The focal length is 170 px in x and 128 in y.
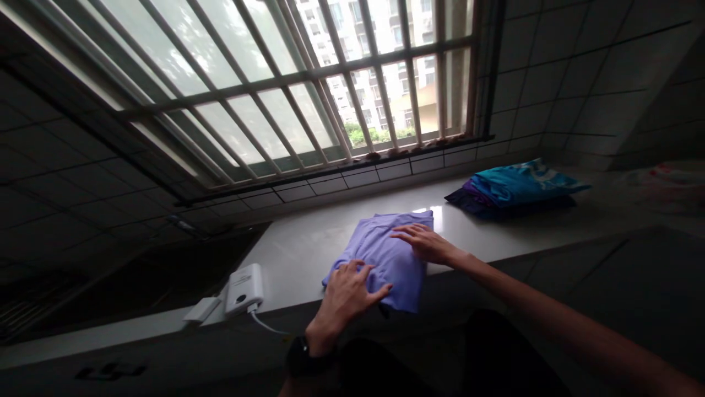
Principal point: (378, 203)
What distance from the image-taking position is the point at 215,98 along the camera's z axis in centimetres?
51.8

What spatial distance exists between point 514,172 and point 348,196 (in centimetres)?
57.7

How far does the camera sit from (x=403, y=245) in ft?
1.462

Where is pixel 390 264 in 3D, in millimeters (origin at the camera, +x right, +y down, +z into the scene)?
(27, 187, 401)

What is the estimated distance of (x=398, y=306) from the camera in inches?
13.24

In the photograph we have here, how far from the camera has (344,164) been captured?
0.707 meters

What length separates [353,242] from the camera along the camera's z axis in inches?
19.44

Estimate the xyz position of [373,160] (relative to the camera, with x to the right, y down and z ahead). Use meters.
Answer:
(-0.020, -0.236, 0.709)

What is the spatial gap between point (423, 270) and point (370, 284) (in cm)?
11.8

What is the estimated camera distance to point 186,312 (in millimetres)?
398

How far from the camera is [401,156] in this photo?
71.3cm

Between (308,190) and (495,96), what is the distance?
2.776ft

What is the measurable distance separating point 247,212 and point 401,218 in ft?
2.245

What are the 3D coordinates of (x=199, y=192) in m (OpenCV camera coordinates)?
(-0.734, -0.064, 0.709)

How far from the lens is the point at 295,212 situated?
0.740m

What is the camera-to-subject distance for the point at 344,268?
13.33 inches
